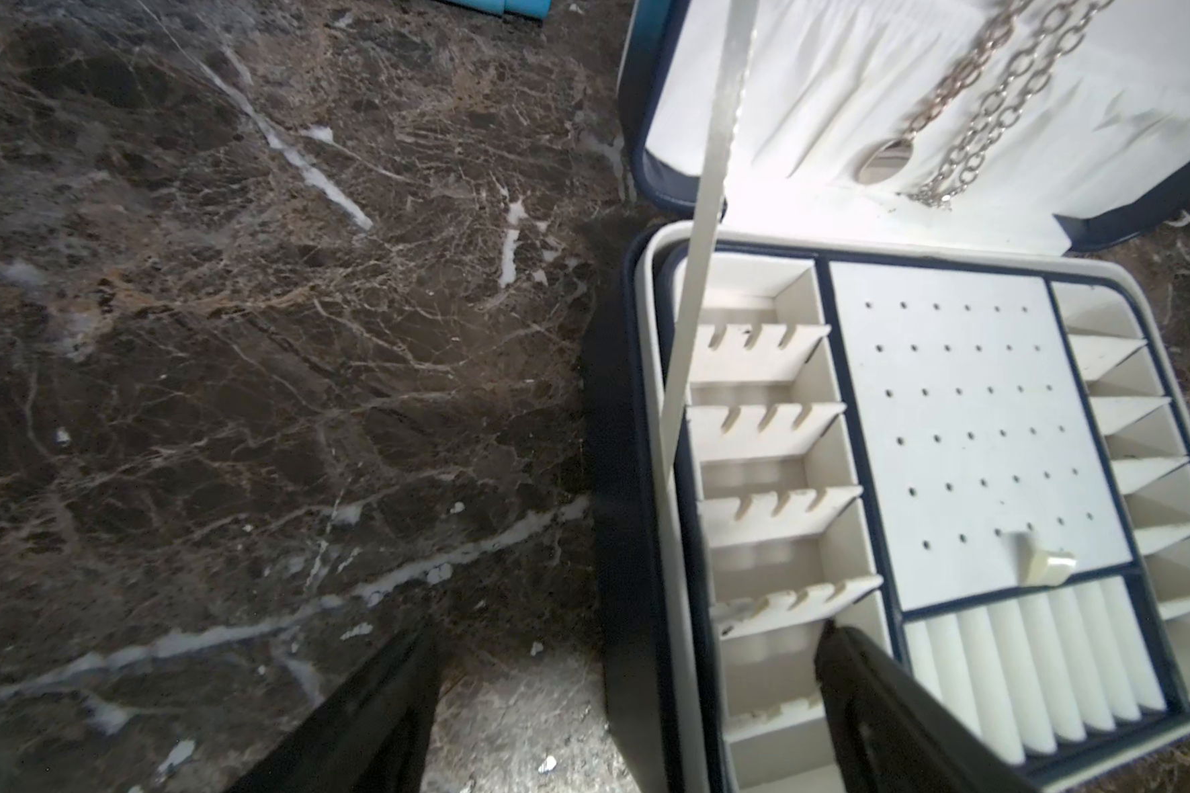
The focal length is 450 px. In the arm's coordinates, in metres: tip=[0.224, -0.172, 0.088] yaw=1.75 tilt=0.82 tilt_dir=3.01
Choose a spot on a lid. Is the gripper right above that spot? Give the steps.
Lid: pixel (1156, 113)
Where the gripper would land: (563, 603)
Error right in the image ≈ 0.181 m
Error up in the image ≈ 0.153 m
Image right, in the arm's axes = (cos(yaw), sin(yaw)) = (cos(1.75), sin(1.75)) = (-0.178, 0.984)
Image up, in the arm's axes = (-sin(yaw), cos(yaw)) = (-0.984, -0.178)
Move = error right * image right + error up * image up = 0.181 * (-0.178, 0.984) + 0.153 * (-0.984, -0.178) = (-0.183, 0.151) m
New position = tip + move = (0.224, -0.172) + (-0.183, 0.151) = (0.041, -0.021) m
Length of the move = sqrt((-0.183)^2 + 0.151^2) = 0.237 m
Lined up (within 0.02 m)? 0.237 >= 0.02, so no
